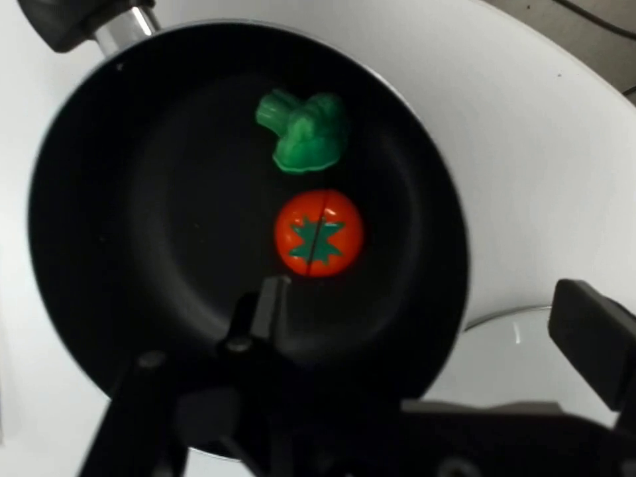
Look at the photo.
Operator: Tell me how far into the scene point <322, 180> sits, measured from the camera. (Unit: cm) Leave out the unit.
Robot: 33.2
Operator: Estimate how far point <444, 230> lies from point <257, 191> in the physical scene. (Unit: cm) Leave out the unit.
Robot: 13.4
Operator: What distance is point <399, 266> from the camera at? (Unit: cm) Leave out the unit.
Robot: 33.3
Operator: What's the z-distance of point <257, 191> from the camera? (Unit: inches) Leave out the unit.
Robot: 13.6
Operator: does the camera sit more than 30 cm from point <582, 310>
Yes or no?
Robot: No.
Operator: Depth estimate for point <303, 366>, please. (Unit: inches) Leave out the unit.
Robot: 14.1
